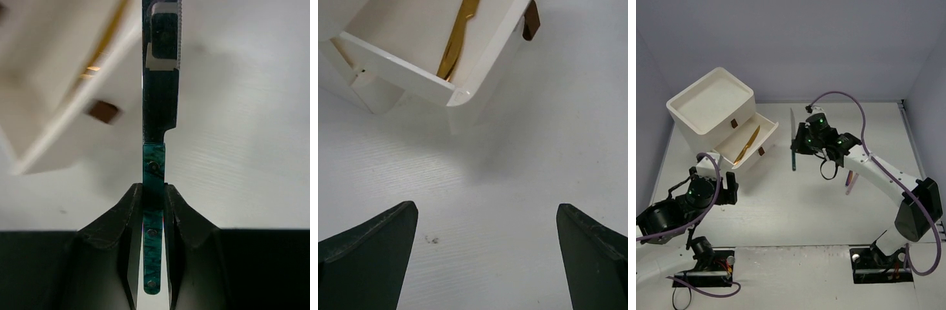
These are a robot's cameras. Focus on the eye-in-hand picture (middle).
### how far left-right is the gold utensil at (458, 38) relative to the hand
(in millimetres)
38 left

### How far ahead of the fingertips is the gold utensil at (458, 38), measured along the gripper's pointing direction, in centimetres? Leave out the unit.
23.8

